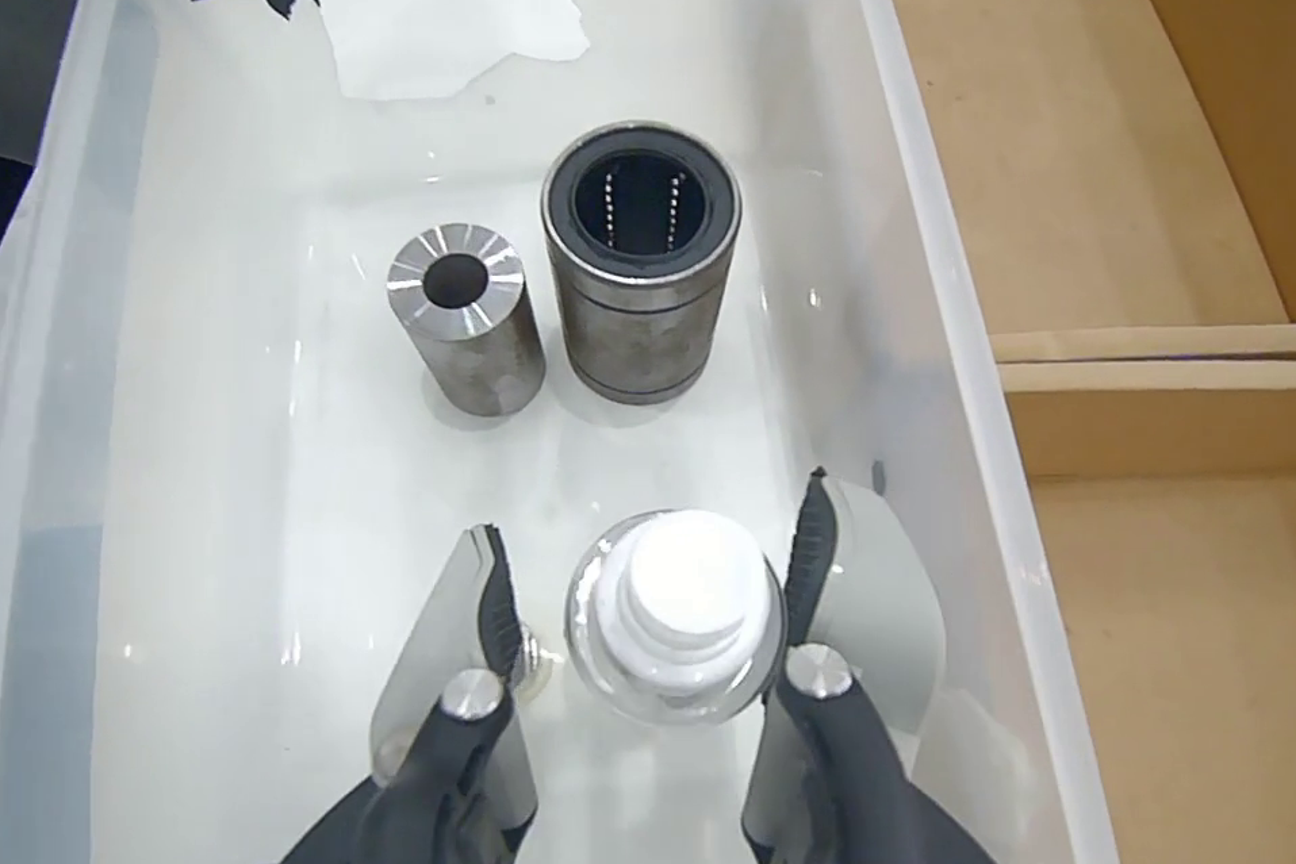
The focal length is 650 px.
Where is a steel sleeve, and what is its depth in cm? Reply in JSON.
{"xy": [467, 323], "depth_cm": 17.6}
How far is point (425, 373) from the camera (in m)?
0.225
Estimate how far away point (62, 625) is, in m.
0.121
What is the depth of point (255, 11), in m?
0.175
